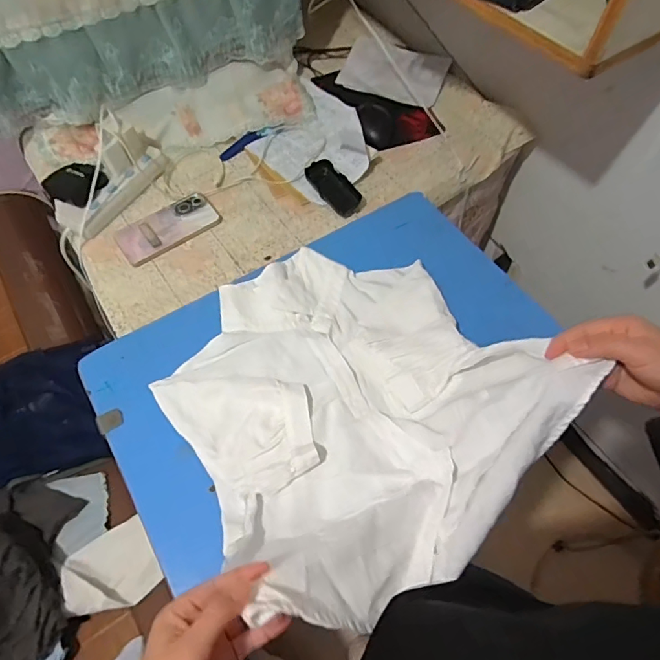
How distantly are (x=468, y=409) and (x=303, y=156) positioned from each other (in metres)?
0.582

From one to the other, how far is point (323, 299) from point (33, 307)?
827 mm

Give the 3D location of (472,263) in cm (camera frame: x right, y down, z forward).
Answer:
(22.1, -10.4, 73.2)

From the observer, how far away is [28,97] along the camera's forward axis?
851 mm

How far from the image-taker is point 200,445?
0.584 m

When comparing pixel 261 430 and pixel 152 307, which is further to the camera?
pixel 152 307

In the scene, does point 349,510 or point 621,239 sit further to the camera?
point 621,239

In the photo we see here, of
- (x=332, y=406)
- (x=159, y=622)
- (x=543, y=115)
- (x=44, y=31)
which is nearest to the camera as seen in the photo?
(x=159, y=622)

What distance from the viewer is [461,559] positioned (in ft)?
1.435

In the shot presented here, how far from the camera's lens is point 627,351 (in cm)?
37.8

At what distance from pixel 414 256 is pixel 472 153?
337 millimetres

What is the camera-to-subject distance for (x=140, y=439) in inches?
24.09

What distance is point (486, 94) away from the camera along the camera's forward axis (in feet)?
3.175

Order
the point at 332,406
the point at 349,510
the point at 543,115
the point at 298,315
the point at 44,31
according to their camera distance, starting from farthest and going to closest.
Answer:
the point at 543,115
the point at 44,31
the point at 298,315
the point at 332,406
the point at 349,510

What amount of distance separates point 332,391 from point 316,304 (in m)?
0.146

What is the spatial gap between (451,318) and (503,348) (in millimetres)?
166

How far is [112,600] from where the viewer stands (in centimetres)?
80.8

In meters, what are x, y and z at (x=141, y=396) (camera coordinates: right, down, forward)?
(-0.259, 0.091, 0.650)

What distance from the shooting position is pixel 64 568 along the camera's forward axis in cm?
82.9

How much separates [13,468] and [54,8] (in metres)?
0.801

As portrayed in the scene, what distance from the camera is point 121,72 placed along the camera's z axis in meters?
0.854

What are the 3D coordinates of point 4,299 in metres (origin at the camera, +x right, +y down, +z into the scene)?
(-0.792, -0.073, 1.150)
